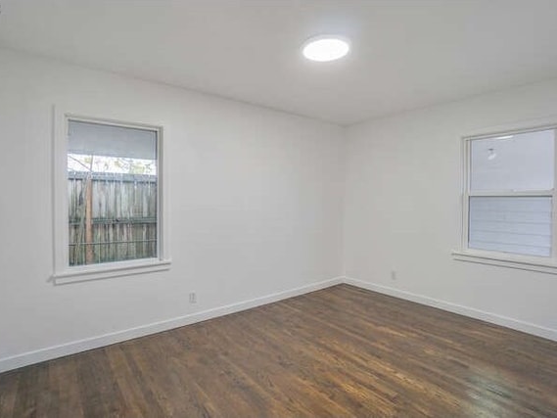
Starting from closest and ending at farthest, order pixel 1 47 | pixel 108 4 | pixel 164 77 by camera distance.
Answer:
1. pixel 108 4
2. pixel 1 47
3. pixel 164 77

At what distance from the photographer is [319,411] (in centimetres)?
200

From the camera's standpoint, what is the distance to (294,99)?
3.71 metres

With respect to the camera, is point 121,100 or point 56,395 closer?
point 56,395

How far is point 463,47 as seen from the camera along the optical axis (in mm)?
2496

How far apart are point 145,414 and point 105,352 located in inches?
40.3

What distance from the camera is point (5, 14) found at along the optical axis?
1.94m

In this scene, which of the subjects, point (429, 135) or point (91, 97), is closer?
point (91, 97)

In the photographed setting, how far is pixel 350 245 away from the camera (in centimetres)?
502

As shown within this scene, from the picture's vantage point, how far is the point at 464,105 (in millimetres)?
3729

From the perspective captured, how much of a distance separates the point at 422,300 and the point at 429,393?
209 cm

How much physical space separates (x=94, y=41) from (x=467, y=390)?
3859mm

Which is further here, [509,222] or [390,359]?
[509,222]

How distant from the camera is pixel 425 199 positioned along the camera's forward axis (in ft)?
13.5

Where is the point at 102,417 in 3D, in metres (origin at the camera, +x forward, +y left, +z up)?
(1.89, 1.13, -1.34)

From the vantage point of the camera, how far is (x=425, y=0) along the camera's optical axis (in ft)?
6.26

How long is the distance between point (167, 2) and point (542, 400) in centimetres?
368

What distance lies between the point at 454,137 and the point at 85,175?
13.7 ft

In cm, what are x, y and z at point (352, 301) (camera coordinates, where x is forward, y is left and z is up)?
(418, -101, -127)

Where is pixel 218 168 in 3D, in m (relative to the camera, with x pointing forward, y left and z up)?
(3.57, 0.71, 0.48)

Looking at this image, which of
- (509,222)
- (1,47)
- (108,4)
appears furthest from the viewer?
(509,222)

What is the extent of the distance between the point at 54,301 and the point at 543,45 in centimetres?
457

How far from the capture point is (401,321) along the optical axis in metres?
3.53
